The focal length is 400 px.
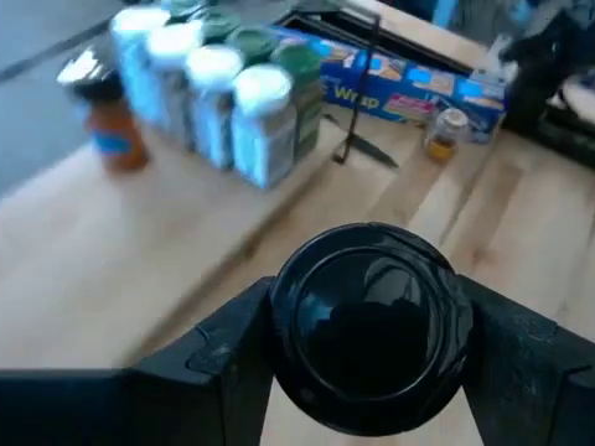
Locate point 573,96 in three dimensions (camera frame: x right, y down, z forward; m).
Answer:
(0.418, -0.193, 0.579)

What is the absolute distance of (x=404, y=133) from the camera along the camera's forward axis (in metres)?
0.516

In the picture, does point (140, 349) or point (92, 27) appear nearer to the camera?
point (140, 349)

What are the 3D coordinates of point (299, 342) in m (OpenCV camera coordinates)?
(0.001, 0.025, 0.083)

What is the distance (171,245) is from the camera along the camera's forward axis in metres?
0.353

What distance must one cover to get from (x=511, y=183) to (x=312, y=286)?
1.554ft

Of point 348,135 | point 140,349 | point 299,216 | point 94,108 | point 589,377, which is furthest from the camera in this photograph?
point 348,135

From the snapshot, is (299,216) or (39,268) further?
(299,216)

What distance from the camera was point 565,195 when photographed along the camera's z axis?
1.553 ft

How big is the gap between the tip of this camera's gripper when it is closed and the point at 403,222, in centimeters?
34.2

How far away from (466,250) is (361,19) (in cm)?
41.4

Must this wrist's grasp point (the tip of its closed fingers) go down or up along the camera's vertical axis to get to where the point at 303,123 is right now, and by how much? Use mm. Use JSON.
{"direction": "up", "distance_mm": 109}

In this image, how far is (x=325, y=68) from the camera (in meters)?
0.507

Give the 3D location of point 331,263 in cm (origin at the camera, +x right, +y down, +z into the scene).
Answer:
(0.8, 0.9, 8.7)

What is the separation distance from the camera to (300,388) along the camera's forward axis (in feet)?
0.273

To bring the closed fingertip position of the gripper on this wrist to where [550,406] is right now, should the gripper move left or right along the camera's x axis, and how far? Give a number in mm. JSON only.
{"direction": "right", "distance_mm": 23}

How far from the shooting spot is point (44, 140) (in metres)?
1.552

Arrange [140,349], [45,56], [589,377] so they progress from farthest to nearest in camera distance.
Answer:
[45,56], [140,349], [589,377]

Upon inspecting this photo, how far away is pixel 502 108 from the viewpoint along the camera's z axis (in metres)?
0.470

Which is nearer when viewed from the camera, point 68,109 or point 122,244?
point 122,244

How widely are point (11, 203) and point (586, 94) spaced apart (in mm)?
750

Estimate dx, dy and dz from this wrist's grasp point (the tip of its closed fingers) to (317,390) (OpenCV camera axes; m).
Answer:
(-0.013, 0.014, -0.027)

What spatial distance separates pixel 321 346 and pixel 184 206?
1.041 feet

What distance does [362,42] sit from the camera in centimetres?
60.7

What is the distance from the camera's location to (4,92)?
1690 millimetres

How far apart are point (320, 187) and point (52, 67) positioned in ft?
6.016

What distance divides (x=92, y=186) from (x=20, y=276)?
0.099m
